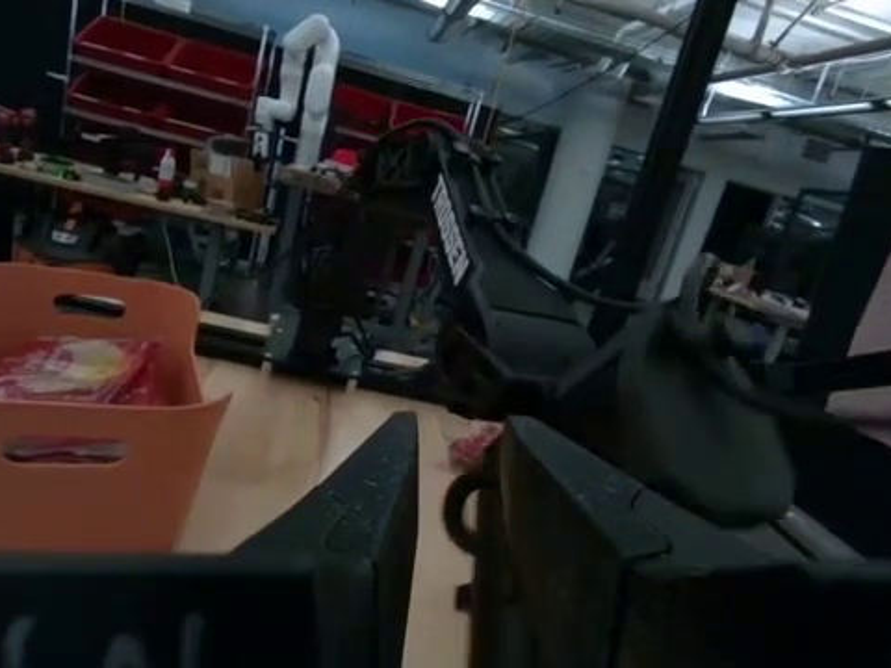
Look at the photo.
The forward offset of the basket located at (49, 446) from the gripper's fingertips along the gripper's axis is 19.8cm.
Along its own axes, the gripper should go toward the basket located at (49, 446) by 21.5cm left and 11.6cm down.
